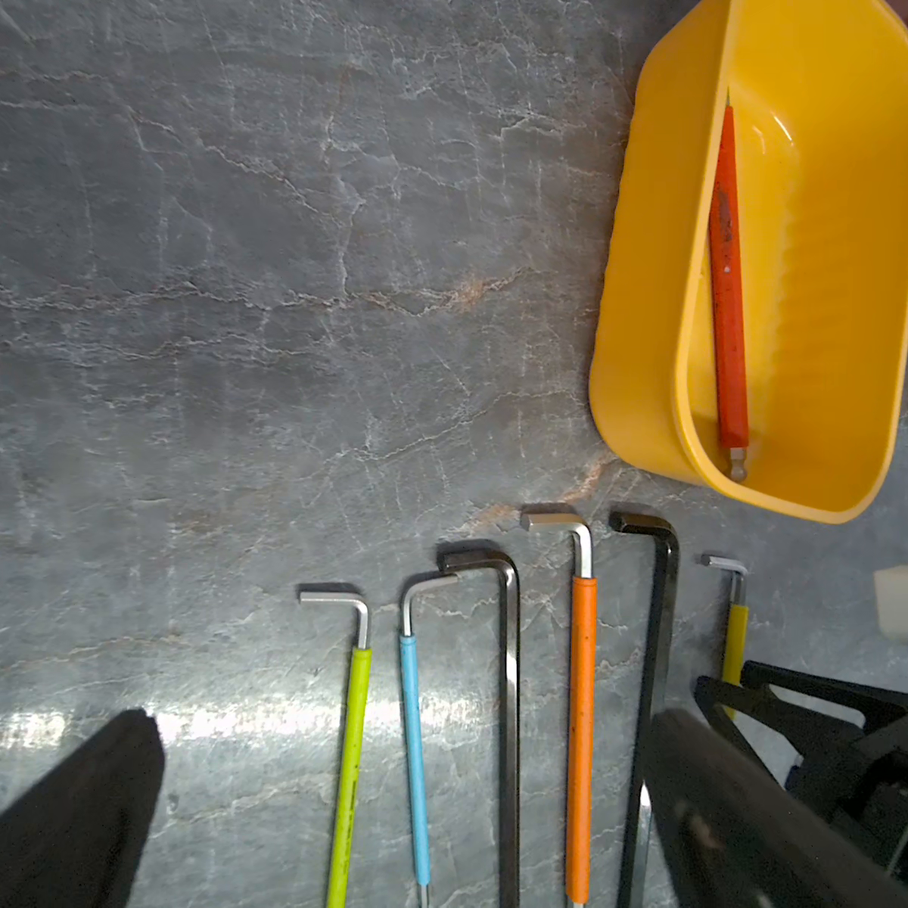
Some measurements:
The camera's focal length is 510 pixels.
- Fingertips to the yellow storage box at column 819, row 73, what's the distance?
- approx 0.390 m
